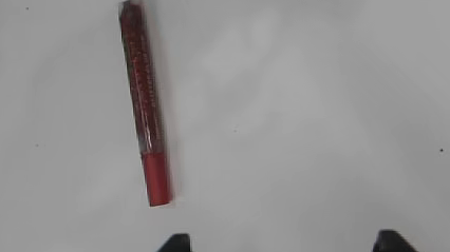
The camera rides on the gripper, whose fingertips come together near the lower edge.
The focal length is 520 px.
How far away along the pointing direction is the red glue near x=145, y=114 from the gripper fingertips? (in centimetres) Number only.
19.8
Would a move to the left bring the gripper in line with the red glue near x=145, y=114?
yes
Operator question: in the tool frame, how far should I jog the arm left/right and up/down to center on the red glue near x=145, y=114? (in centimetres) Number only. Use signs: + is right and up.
(-7.9, -4.5)
